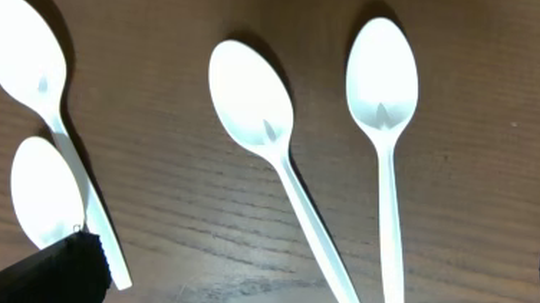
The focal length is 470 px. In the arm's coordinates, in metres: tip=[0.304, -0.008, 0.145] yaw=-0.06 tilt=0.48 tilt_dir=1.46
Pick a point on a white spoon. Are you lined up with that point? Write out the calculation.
White spoon: at (45, 187)
Where the gripper would land: (307, 163)
Offset right in the image: about -0.135 m
Offset up in the image: about -0.013 m
Image right, in the arm's axes = (cos(yaw), sin(yaw)) = (cos(-0.06), sin(-0.06)) = (0.998, -0.060)
Image up, in the arm's axes = (-sin(yaw), cos(yaw)) = (0.060, 0.998)
Move = offset right * image right + offset up * image up = -0.135 * (0.998, -0.060) + (-0.013) * (0.060, 0.998) = (-0.136, -0.005) m
New position = tip + move = (0.304, -0.008) + (-0.136, -0.005) = (0.168, -0.013) m
Distance to move = sqrt((-0.136)^2 + (-0.005)^2) = 0.136 m
Lined up (within 0.02 m)? 0.136 >= 0.02, so no
